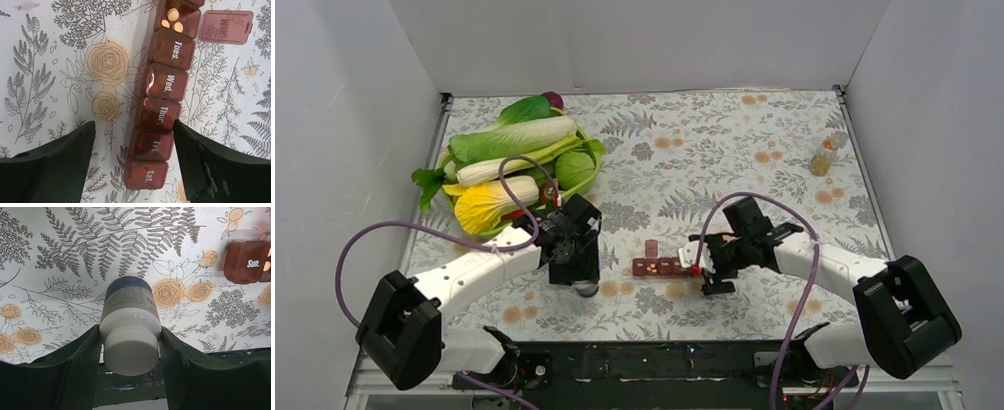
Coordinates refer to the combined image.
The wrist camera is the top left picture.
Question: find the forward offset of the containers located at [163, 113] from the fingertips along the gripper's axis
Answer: 0.006 meters.

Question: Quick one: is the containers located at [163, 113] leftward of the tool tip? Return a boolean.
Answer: False

